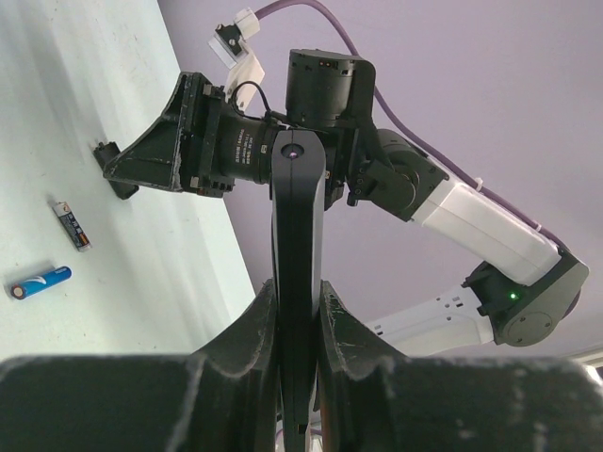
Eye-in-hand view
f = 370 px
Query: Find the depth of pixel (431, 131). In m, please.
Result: 0.748
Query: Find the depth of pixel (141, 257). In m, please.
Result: 0.386
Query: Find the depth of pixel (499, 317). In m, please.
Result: 0.423
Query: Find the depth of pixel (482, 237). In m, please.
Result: 0.379
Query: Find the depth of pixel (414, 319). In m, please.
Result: 0.460
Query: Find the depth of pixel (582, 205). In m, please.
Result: 0.741
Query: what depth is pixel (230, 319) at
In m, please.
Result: 0.572
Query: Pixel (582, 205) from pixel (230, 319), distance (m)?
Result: 0.726
